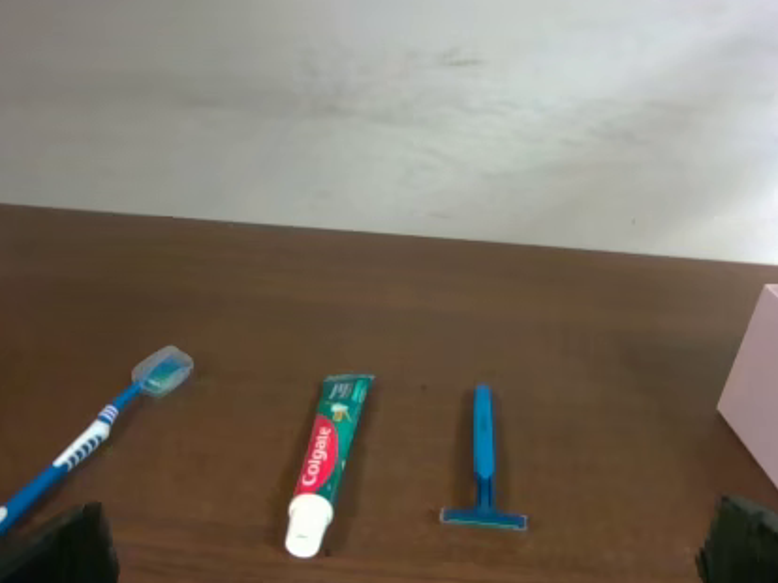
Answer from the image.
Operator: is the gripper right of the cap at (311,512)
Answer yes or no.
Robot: Yes
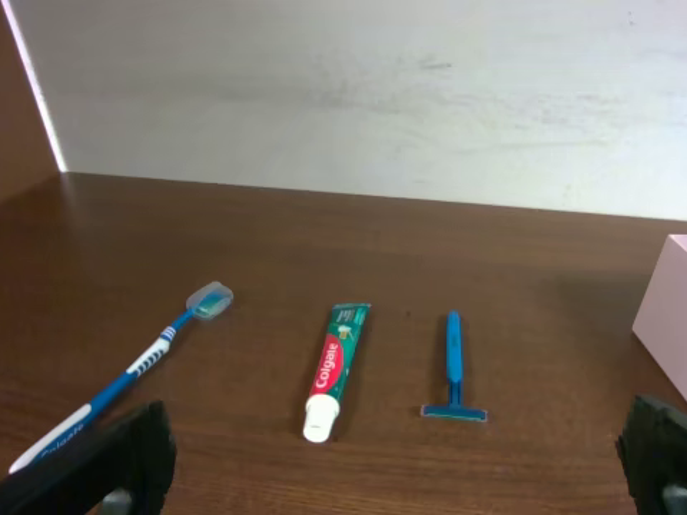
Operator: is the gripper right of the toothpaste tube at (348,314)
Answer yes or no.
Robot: Yes
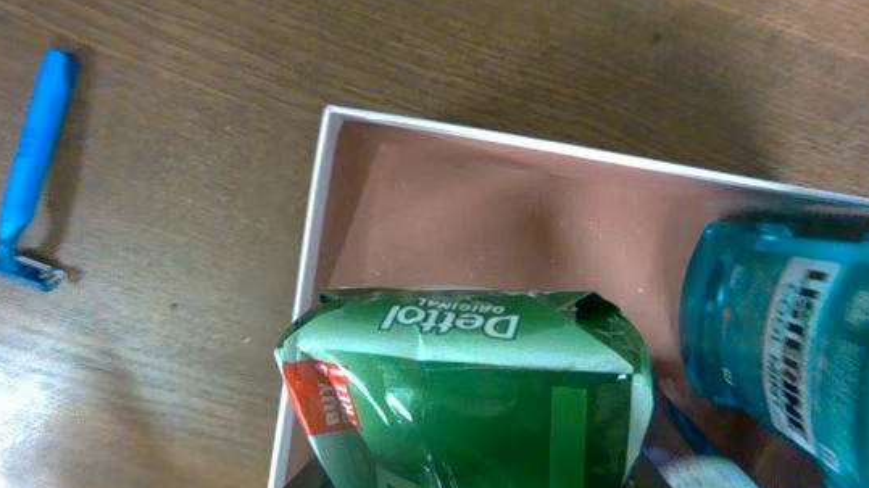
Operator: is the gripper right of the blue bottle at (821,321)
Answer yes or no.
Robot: No
